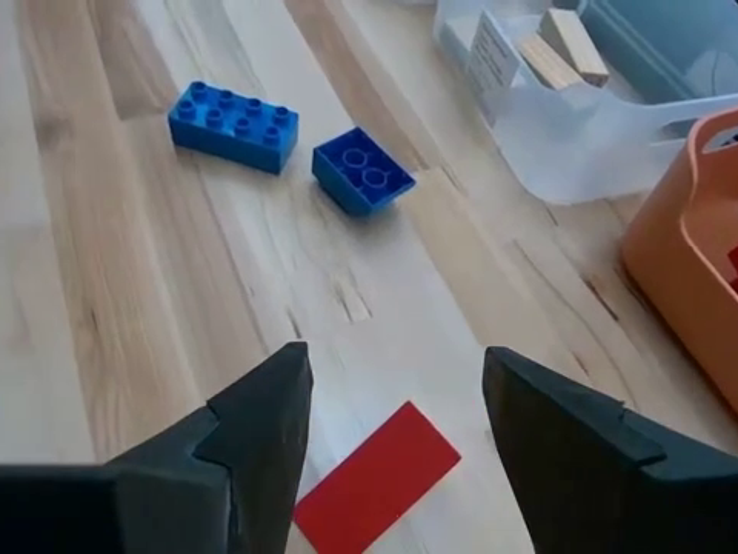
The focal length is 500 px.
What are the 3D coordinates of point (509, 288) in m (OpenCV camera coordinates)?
(0.075, 0.006, 0.270)

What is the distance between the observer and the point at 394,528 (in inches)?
7.81

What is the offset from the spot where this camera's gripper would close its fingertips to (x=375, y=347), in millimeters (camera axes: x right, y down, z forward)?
(-5, 14, 130)

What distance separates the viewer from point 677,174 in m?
0.239

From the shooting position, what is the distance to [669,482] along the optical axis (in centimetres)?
5.3

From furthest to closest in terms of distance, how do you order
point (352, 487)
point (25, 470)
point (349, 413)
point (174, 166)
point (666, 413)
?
point (174, 166) > point (666, 413) > point (349, 413) > point (352, 487) > point (25, 470)

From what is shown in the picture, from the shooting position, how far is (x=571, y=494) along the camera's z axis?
71mm

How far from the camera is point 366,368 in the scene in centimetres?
23.2

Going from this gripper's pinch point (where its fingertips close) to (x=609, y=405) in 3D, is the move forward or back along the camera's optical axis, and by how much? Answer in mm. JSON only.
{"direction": "back", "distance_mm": 34}

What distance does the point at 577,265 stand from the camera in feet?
0.939

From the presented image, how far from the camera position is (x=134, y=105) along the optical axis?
0.292 m

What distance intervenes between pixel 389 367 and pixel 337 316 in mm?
35

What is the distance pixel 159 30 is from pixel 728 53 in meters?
0.363

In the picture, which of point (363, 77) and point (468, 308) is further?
point (363, 77)

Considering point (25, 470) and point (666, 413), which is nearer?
point (25, 470)

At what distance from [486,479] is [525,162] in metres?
0.185

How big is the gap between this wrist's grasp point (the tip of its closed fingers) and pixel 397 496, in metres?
0.104

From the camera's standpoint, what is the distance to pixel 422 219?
11.18 inches

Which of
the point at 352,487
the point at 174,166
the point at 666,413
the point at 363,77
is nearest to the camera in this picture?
the point at 352,487

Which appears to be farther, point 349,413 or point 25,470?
point 349,413

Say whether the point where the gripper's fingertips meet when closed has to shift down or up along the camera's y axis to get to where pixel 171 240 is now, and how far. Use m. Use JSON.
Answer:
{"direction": "up", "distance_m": 0.038}

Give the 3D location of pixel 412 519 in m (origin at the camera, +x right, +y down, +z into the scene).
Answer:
(0.018, 0.098, 0.202)

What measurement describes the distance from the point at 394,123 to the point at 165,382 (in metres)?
0.207

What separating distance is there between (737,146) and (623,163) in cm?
6.2

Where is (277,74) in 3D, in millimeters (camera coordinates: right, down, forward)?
(-60, -133, 327)

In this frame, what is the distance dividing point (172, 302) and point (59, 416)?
2.59 inches

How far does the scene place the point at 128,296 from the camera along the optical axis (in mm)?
230
